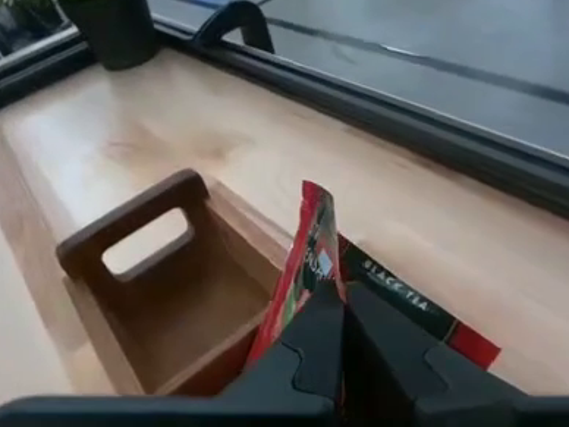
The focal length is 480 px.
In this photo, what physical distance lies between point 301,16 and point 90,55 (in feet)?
8.367

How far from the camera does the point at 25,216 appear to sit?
0.342 metres

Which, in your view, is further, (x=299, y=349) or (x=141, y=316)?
(x=141, y=316)

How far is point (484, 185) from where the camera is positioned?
0.262 meters

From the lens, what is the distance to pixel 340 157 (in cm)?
31.2

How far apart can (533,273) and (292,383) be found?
0.623 ft

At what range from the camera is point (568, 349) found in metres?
0.184

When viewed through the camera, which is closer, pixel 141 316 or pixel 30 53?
pixel 141 316

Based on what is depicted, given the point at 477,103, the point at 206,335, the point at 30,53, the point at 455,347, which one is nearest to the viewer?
the point at 455,347

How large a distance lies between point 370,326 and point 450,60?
2.275 meters

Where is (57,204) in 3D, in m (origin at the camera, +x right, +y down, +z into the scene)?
(-0.162, -0.006, 0.345)

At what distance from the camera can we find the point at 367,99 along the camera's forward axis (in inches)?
12.99

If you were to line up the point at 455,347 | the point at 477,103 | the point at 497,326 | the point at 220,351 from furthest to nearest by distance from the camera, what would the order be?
the point at 477,103 → the point at 497,326 → the point at 220,351 → the point at 455,347

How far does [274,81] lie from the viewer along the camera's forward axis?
0.391 meters

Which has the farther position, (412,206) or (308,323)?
(412,206)

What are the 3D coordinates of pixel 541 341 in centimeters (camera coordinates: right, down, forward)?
(10.5, 5.2, 18.9)

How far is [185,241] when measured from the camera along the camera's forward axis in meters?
0.233

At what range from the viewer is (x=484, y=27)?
7.480ft

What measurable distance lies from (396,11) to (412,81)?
80.6cm

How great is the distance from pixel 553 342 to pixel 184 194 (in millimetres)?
169

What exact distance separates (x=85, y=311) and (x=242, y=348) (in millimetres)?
71

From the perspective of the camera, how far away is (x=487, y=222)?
24.3 cm

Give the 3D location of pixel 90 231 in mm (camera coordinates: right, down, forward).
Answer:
(-82, 7, 203)
